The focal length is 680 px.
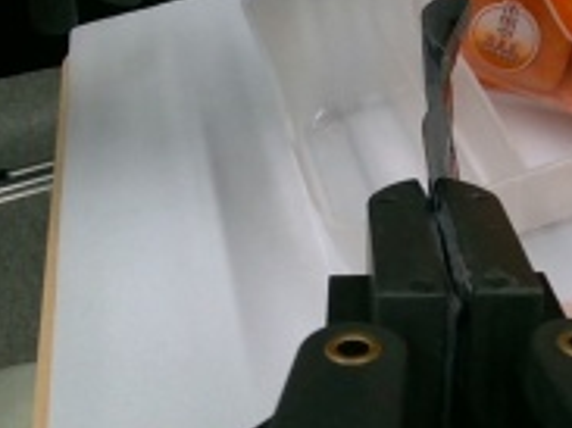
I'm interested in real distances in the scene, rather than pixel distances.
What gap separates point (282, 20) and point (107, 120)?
5.83 inches

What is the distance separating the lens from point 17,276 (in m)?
1.318

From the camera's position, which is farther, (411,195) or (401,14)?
(401,14)

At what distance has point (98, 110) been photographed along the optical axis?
1.472ft

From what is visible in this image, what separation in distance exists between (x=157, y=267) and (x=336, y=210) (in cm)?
9.4

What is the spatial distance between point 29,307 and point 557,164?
3.794 feet

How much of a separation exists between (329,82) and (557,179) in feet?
0.500

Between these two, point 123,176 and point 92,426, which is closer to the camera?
point 92,426

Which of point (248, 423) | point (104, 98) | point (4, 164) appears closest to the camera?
point (248, 423)

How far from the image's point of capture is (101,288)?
1.159ft

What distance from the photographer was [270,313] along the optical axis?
319mm

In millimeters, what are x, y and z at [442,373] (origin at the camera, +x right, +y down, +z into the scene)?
(18, 19, 79)

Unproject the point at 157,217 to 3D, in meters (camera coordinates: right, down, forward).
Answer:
(-0.067, 0.001, 0.376)

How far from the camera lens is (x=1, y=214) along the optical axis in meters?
1.430

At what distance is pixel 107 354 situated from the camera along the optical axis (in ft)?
1.071

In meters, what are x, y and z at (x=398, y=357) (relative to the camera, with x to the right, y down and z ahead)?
(0.011, 0.014, 0.067)

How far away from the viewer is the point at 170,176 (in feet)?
1.294

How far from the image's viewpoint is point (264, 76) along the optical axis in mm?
435

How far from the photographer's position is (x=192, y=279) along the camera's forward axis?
34.4cm

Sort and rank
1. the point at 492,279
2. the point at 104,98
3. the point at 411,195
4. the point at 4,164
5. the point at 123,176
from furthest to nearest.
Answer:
the point at 4,164
the point at 104,98
the point at 123,176
the point at 411,195
the point at 492,279

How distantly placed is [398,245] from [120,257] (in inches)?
11.56

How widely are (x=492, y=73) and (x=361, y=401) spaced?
30.6 cm
